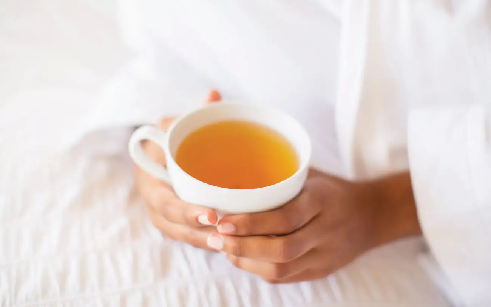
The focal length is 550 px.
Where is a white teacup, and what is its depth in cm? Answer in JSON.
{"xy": [212, 192], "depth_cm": 33.1}
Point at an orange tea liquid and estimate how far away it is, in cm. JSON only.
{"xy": [237, 155], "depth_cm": 40.1}
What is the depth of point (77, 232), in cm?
42.2
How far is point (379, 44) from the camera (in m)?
0.425
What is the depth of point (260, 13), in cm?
45.7
